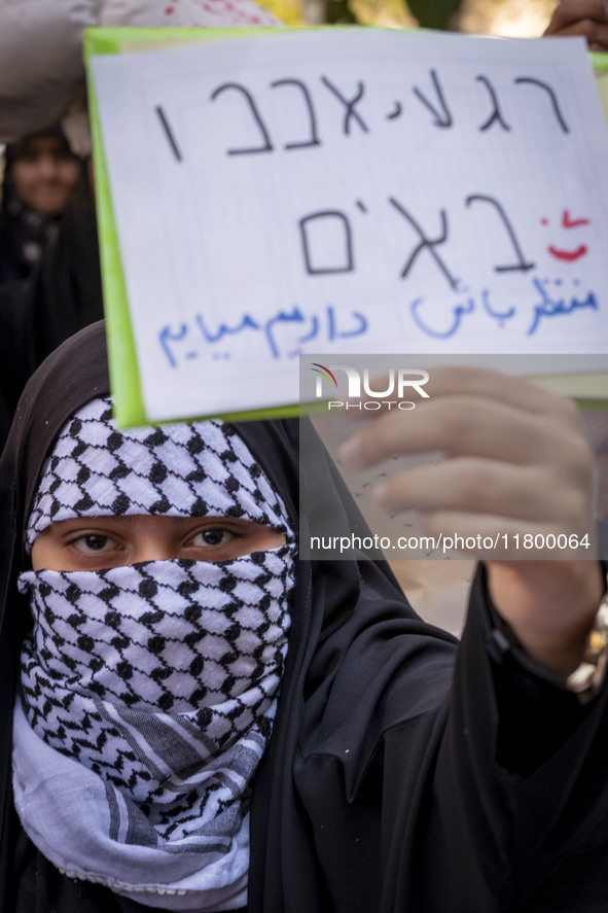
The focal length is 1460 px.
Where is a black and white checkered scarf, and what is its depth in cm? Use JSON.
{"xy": [149, 671], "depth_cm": 88.6}
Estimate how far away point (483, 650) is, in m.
0.66
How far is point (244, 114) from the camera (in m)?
0.64
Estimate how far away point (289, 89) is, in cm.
64.0
